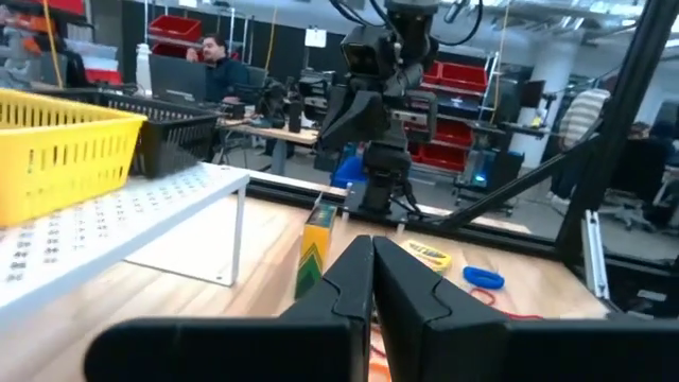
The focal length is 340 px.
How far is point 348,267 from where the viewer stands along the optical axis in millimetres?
81

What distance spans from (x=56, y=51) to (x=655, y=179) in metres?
5.121

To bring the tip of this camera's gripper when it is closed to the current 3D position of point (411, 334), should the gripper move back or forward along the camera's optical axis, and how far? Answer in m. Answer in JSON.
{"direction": "back", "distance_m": 0.042}

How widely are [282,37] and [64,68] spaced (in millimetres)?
2350

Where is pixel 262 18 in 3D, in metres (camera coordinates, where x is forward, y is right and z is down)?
(3.981, -0.931, -2.046)

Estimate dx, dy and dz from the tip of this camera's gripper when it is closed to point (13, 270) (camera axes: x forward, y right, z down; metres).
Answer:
(0.047, -0.162, 0.016)

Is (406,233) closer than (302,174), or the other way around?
(406,233)

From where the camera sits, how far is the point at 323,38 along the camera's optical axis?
12.923 ft

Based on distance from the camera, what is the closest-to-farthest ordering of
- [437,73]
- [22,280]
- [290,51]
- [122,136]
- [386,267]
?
[386,267] → [22,280] → [122,136] → [437,73] → [290,51]

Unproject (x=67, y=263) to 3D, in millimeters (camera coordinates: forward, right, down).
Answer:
(168, -136, 34)

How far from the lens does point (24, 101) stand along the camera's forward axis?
26.9cm

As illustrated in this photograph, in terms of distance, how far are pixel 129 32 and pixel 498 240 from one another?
4.590 meters

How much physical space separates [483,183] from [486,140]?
0.448 meters

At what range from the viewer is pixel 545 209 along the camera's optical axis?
12.238 ft

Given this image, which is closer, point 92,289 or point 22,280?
point 22,280

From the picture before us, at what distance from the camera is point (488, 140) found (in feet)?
11.779

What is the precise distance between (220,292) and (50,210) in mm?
206

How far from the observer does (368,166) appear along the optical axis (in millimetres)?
634

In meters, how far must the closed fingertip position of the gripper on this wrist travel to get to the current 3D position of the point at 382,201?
0.549

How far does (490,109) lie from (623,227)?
6.138 ft

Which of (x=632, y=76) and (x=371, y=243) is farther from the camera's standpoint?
(x=632, y=76)

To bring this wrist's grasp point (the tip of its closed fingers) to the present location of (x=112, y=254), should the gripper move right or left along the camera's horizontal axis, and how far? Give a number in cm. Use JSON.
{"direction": "left", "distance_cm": 13.9}

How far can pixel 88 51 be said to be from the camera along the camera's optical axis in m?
2.264

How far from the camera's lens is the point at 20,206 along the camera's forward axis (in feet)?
0.624

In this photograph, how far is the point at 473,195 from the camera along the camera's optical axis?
3.673m

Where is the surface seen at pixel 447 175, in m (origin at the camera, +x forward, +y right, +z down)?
(3.740, 1.141, -0.200)

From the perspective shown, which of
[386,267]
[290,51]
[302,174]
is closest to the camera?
[386,267]
